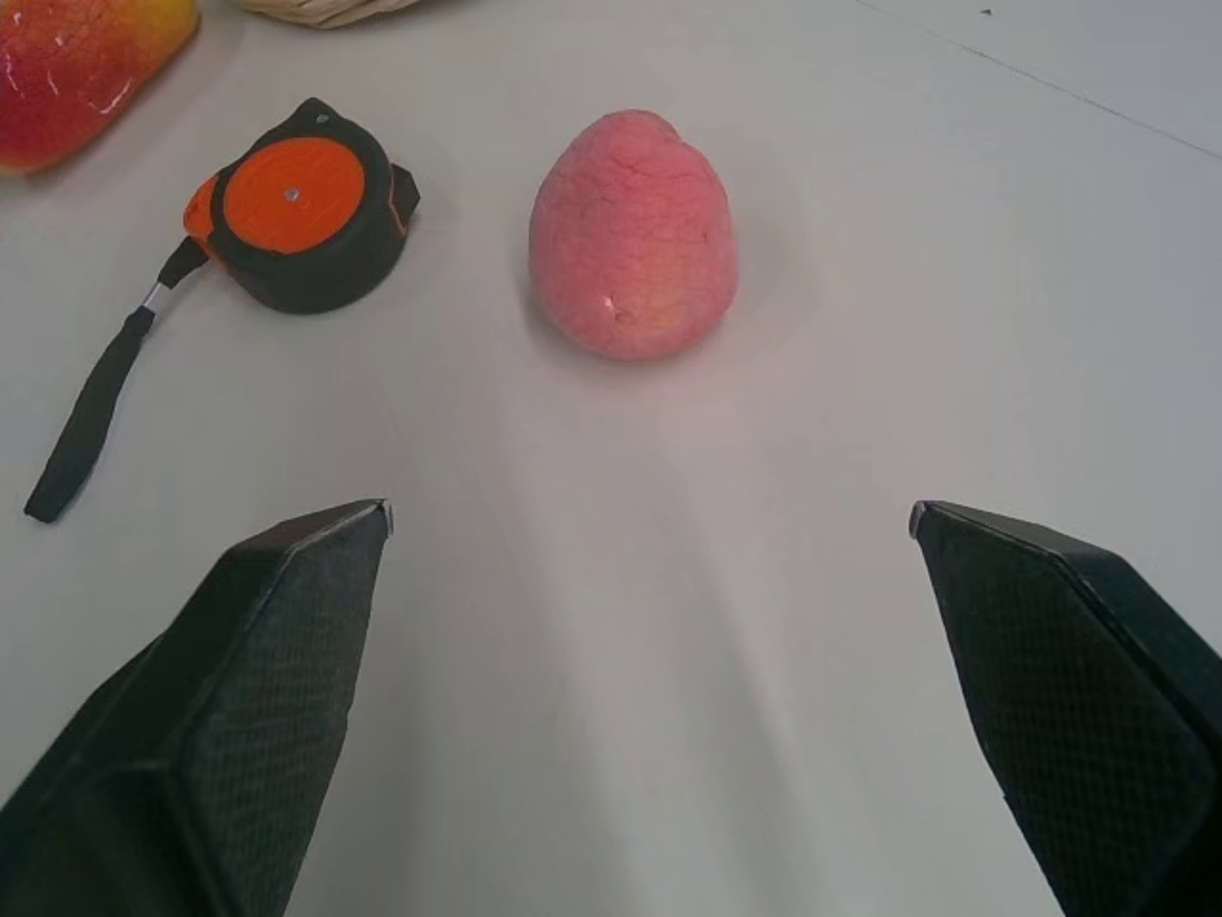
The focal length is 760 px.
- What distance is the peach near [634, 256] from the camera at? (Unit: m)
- 0.197m
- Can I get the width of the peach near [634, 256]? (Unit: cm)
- 6.1cm
